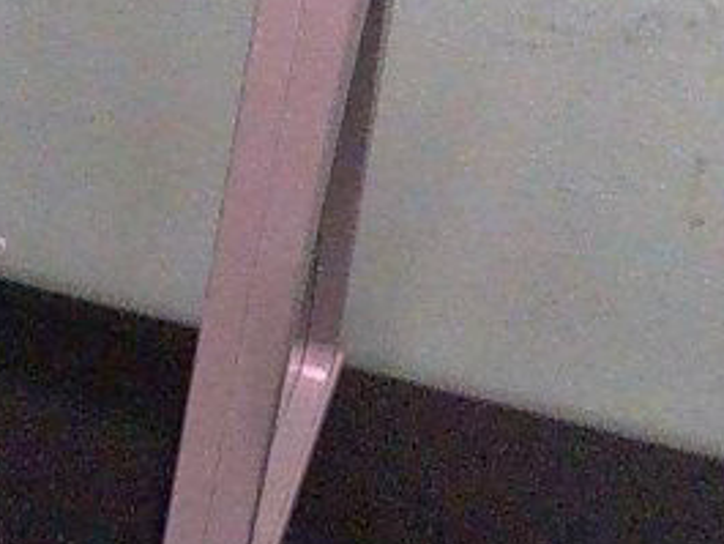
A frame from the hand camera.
In camera coordinates, the spot at (107,272) has a depth of 44 centimetres.
In camera coordinates, the spot at (484,468) has a depth of 40 centimetres.
In camera coordinates, the spot at (110,362) has a depth of 41 centimetres.
In camera coordinates, the spot at (468,61) has a depth of 37 centimetres.
In camera coordinates, the spot at (301,493) has a depth of 37 centimetres.
